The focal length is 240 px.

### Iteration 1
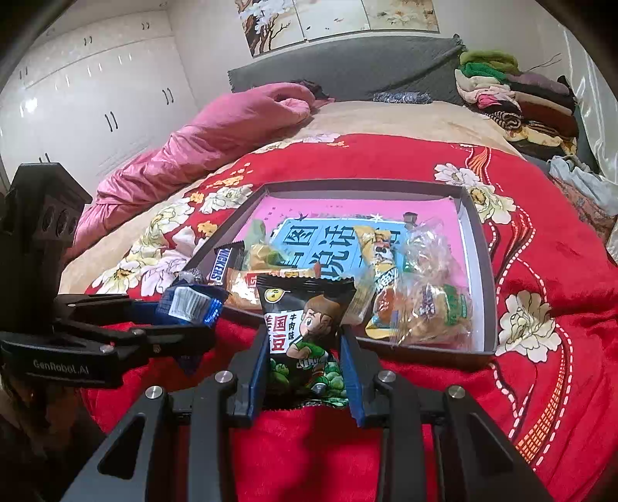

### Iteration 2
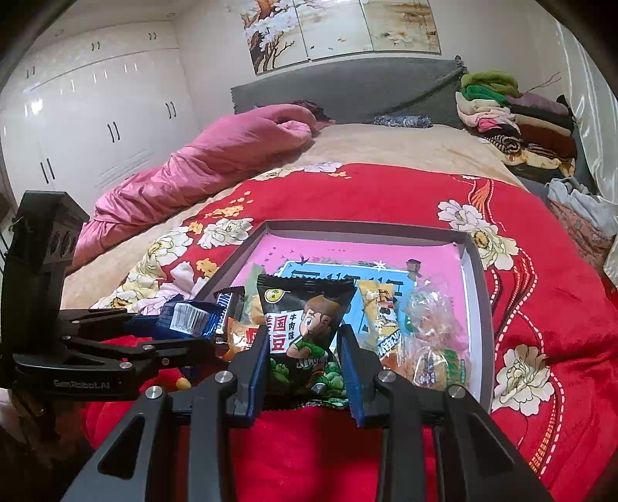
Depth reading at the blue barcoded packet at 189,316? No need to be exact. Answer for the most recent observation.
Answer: 0.15 m.
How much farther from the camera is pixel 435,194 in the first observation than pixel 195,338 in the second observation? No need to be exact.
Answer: 0.13 m.
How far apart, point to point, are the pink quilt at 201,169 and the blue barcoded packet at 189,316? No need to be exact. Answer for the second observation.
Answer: 0.68 m.
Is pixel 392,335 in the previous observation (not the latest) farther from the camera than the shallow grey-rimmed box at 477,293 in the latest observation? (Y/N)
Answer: N.
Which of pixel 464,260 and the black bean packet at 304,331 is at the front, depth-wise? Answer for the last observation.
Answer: The black bean packet at 304,331.
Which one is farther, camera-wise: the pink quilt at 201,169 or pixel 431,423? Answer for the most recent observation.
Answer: The pink quilt at 201,169.
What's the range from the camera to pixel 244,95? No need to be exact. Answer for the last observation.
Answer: 1.84 m.
